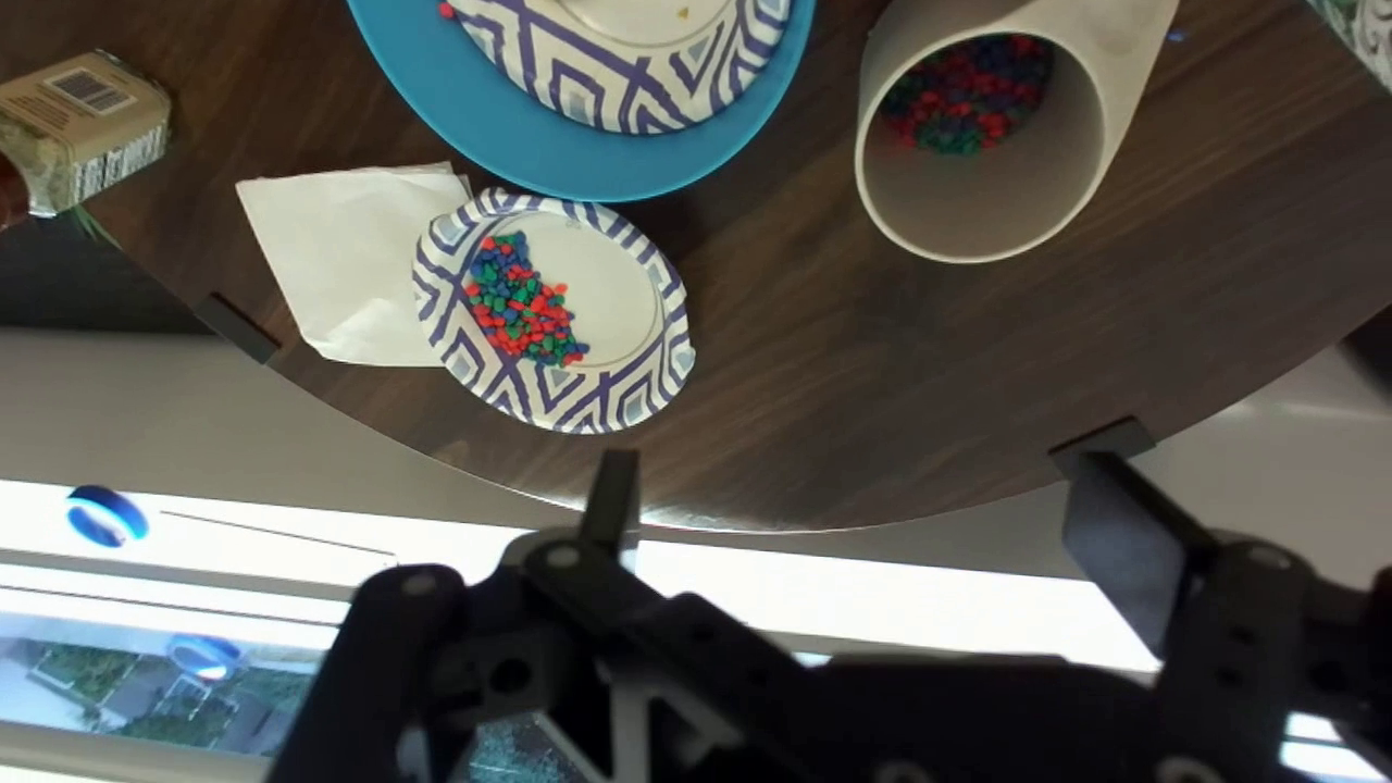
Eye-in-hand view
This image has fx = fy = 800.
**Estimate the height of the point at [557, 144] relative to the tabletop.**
Its height is 5 cm.

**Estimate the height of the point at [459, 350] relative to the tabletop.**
Its height is 3 cm.

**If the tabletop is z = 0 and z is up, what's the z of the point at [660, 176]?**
Its height is 6 cm.

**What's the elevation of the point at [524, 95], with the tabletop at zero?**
Its height is 4 cm.

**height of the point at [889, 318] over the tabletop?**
It's 0 cm up.

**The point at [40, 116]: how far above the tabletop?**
Its height is 7 cm.

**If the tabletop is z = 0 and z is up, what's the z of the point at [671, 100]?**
Its height is 5 cm.

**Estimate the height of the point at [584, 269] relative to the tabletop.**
It's 0 cm up.

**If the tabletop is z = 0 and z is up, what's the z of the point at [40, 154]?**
Its height is 8 cm.

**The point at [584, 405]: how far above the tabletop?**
It's 3 cm up.

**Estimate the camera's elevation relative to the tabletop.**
It's 36 cm up.

